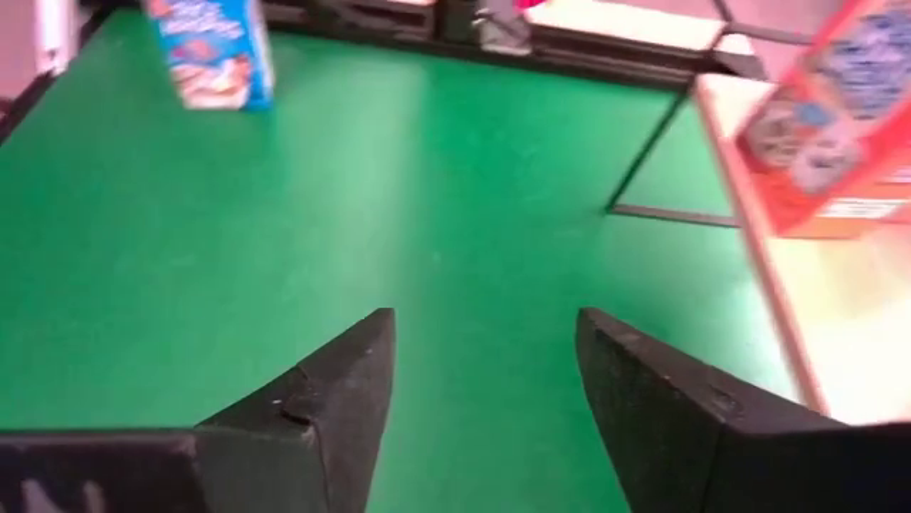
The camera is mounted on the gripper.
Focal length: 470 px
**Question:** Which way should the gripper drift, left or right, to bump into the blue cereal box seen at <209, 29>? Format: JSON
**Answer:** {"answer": "left"}

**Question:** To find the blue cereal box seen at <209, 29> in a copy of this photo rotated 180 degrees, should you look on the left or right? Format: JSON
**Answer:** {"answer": "right"}

